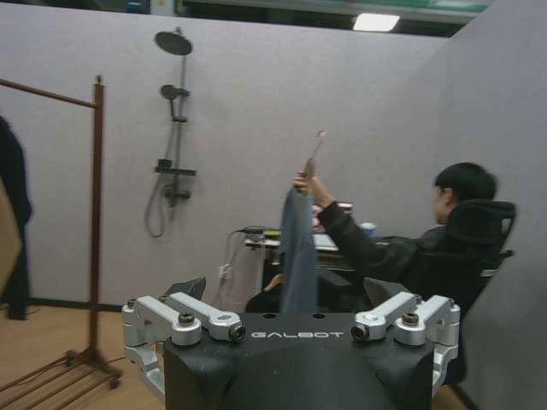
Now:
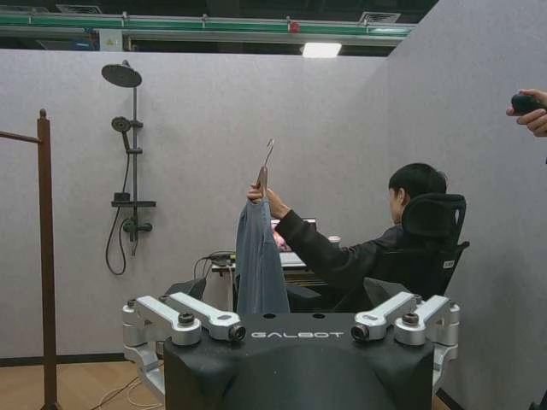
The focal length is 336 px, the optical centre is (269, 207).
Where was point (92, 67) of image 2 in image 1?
[145, 32]
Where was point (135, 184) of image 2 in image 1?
[177, 152]
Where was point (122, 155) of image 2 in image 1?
[167, 122]
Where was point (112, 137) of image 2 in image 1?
[159, 103]
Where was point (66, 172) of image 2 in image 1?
[114, 135]
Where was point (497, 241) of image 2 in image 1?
[546, 252]
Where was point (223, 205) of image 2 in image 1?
[261, 180]
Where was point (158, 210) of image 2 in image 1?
[198, 179]
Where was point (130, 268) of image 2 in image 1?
[167, 232]
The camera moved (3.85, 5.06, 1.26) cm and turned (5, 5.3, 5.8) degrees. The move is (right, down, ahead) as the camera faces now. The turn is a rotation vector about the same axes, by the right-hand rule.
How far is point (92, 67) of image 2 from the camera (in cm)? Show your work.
Same point in image 1: (145, 32)
Lens distortion: small
Corrected for the turn = (145, 32) rotated by (-5, -5.3, -5.8) degrees = (98, 76)
Parallax in y = 76 - 67 = 9 px, too small to triangulate
Depth by eye ≈ 228.3 cm
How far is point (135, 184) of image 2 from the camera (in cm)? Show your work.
Same point in image 1: (177, 152)
Lens distortion: small
Corrected for the turn = (177, 152) rotated by (-5, -5.3, -5.8) degrees = (140, 192)
Parallax in y = 192 - 184 = 8 px, too small to triangulate
Depth by eye ≈ 225.0 cm
